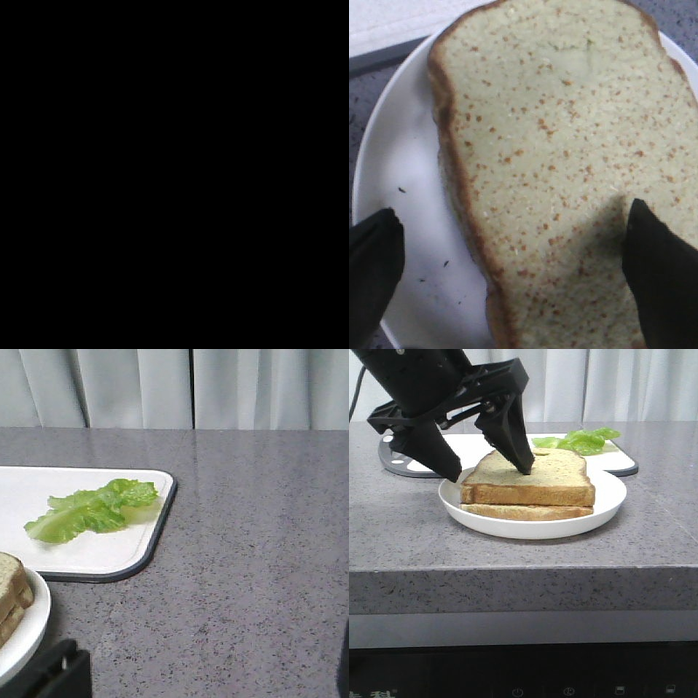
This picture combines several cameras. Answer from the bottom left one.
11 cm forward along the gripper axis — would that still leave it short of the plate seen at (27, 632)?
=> yes
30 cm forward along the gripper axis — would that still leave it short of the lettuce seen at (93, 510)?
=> yes
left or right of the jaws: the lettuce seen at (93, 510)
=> left
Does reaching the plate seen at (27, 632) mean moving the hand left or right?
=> left
